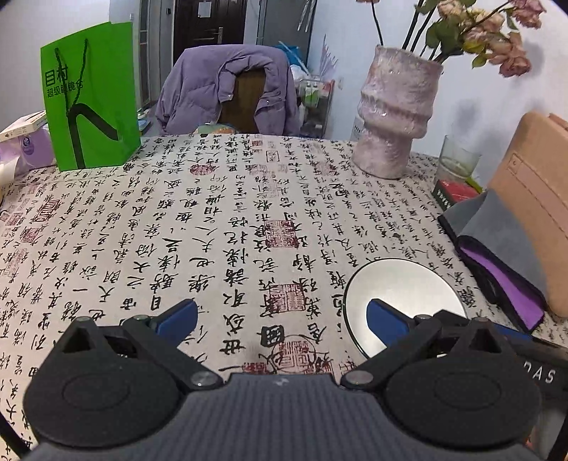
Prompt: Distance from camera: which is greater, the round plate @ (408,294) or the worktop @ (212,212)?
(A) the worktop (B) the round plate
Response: (A)

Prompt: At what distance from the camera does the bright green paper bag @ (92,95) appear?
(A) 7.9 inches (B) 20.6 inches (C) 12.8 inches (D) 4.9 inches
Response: (C)

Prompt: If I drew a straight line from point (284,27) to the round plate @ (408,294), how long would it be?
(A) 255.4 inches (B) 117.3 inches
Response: (B)

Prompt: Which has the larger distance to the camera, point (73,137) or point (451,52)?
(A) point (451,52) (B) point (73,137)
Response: (B)

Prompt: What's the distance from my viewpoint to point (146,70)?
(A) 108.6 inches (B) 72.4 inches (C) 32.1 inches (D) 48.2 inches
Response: (A)

